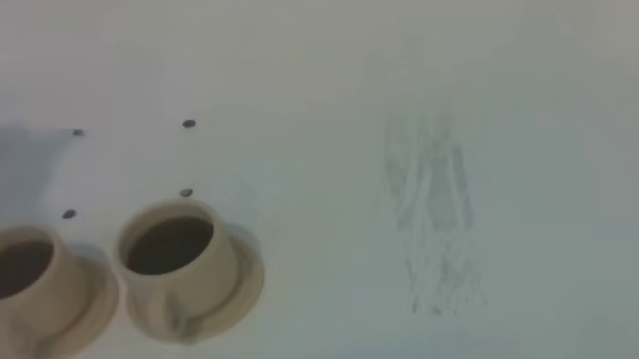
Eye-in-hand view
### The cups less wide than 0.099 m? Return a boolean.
True

